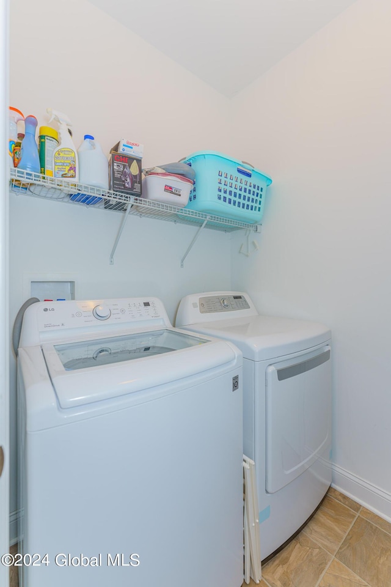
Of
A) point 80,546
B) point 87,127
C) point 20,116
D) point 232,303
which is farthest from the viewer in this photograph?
point 232,303

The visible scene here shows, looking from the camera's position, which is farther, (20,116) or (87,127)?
(87,127)

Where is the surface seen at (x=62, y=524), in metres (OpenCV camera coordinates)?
(-0.33, 0.57, 0.64)

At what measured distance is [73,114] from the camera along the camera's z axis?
1470 millimetres

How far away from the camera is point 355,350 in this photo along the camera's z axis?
5.09 feet

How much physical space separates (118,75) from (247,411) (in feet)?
6.91

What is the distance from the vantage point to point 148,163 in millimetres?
1782

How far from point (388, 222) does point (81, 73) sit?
194 cm

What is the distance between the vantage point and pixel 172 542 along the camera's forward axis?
84cm

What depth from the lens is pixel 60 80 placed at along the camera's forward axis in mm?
1426

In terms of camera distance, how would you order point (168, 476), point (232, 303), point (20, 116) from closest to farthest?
point (168, 476)
point (20, 116)
point (232, 303)

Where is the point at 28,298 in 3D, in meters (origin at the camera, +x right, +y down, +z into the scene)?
(-0.85, 0.03, 1.33)

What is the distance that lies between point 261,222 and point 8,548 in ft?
6.87

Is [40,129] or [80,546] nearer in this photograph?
[80,546]

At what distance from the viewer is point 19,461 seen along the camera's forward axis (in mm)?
889

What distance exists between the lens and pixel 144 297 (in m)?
1.55

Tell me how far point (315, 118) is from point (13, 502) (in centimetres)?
281

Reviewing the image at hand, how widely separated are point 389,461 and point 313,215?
151 centimetres

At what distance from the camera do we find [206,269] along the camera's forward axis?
217cm

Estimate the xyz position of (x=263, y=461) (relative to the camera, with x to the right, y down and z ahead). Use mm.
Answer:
(298, 741, 1146)

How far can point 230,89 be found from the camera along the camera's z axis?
2.25 meters

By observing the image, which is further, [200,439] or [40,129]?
[40,129]

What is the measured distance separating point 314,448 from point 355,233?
1.24 m
